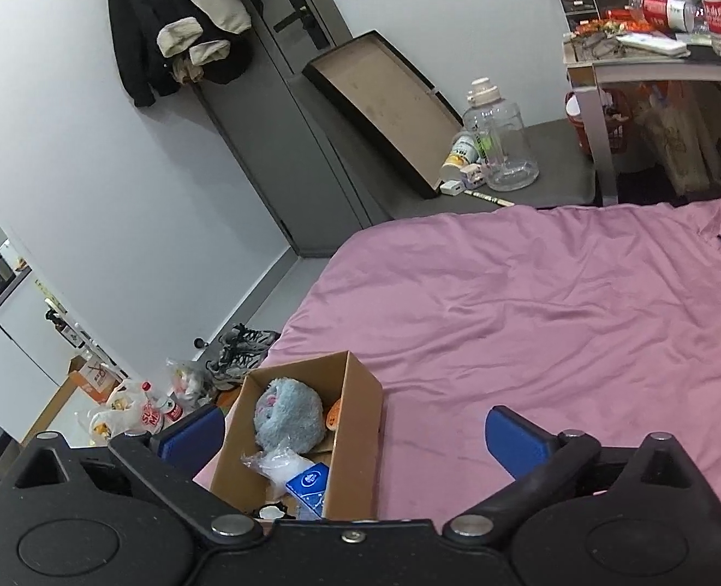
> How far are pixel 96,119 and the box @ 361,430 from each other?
1381 mm
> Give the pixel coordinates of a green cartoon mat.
green cartoon mat not found
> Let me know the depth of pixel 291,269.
1823 mm
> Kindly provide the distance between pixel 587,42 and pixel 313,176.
1139 mm
